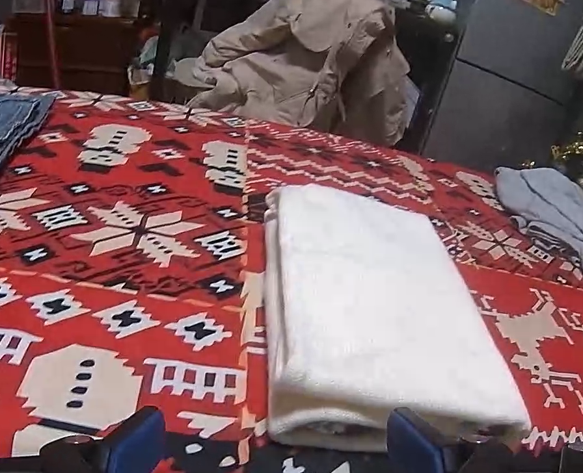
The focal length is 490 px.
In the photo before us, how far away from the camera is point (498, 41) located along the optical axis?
1476 mm

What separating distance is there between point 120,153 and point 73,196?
0.110m

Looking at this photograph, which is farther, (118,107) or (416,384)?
(118,107)

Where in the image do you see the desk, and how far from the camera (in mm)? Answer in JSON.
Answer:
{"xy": [123, 266], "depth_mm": 314}

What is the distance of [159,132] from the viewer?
1.806 feet

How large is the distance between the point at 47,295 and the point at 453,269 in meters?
0.278

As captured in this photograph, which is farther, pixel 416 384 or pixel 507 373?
pixel 507 373

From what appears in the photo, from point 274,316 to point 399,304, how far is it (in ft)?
0.240

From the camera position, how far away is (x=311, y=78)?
106.4 centimetres

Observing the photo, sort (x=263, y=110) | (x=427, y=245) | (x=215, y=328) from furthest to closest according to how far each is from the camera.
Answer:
(x=263, y=110) → (x=427, y=245) → (x=215, y=328)

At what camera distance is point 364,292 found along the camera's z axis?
0.276 meters

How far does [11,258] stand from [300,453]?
227mm

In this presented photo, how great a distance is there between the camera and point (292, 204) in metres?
0.336

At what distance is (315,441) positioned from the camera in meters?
0.220

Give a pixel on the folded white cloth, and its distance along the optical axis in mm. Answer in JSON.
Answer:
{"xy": [377, 305], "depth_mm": 269}

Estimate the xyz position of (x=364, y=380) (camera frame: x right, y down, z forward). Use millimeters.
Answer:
(34, 66, 214)

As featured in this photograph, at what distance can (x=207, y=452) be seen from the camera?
20.6 cm

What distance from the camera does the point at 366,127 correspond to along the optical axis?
1255 millimetres

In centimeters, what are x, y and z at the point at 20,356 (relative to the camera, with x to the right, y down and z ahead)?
(-14.4, 6.0, 22.2)
